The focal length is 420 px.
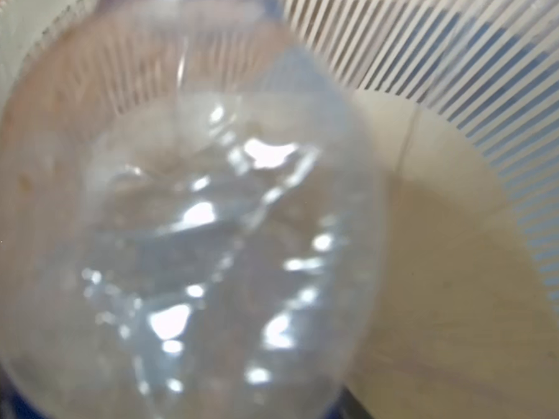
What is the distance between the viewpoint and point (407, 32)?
0.722ft

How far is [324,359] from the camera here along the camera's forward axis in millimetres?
197

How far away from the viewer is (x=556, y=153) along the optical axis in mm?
220

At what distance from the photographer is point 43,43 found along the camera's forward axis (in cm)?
13.1

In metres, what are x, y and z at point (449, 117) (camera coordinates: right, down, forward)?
(0.086, -0.048, 0.252)

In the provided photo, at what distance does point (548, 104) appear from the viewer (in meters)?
0.214

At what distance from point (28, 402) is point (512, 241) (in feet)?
0.762

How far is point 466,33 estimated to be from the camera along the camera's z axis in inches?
8.39

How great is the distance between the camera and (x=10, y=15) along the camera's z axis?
0.113 meters

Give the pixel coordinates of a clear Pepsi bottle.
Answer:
[184, 193]

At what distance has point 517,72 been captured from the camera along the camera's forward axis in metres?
0.215

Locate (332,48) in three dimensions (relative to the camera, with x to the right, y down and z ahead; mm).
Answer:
(26, -80, 227)
